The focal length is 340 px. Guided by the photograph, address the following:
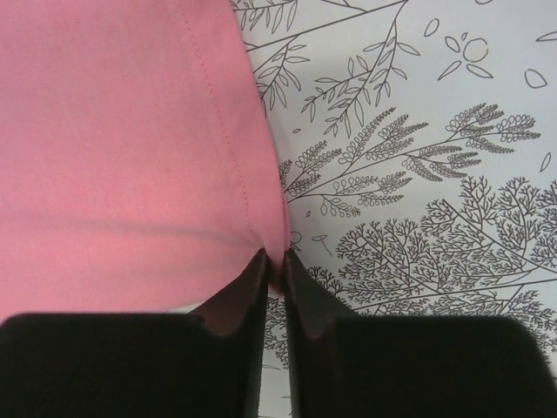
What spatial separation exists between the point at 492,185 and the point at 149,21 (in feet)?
0.476

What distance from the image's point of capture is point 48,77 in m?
0.133

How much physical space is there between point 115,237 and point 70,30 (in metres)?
0.084

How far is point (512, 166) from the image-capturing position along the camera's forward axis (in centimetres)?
13.2

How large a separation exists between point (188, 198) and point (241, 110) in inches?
1.67

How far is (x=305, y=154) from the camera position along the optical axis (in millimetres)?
137

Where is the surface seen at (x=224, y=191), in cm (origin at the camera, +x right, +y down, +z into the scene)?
(-2.2, -0.9, 14.1)

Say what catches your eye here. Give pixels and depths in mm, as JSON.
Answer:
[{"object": "pink t-shirt", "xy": [113, 149], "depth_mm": 140}, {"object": "tablecloth", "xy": [418, 173], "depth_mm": 136}]

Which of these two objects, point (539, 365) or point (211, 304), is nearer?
point (539, 365)

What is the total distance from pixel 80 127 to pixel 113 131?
0.014 metres

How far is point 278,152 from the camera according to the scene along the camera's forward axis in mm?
138

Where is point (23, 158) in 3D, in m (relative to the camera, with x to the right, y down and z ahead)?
(-0.109, -0.023, 0.144)

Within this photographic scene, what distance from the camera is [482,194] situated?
0.136 meters

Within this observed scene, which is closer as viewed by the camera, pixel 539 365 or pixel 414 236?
pixel 539 365

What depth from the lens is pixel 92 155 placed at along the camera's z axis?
5.57 inches

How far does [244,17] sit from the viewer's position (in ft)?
0.401

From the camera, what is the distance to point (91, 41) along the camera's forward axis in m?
0.127

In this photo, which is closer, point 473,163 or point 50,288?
point 473,163
